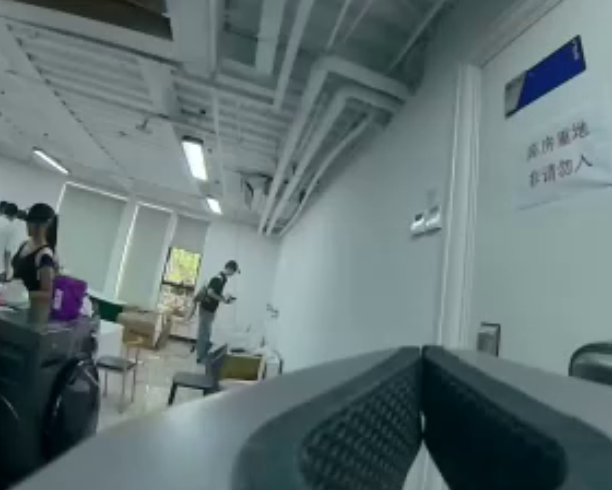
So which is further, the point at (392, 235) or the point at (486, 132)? From the camera's viewpoint, the farther of the point at (392, 235) and the point at (486, 132) is the point at (392, 235).
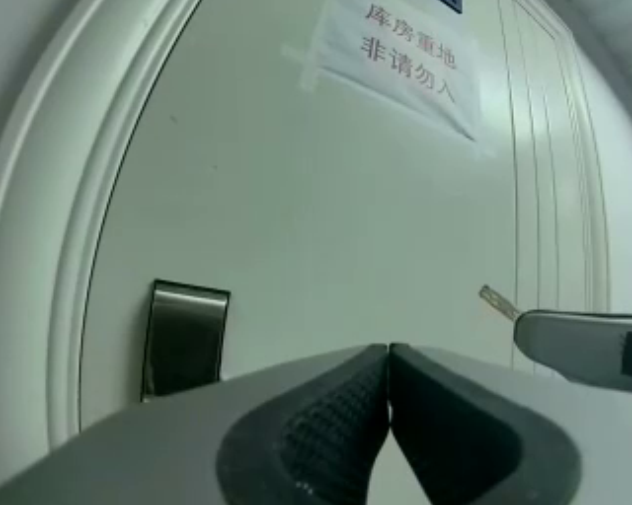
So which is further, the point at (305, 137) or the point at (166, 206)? From the camera's viewpoint, the farther of the point at (305, 137) and the point at (166, 206) is the point at (305, 137).
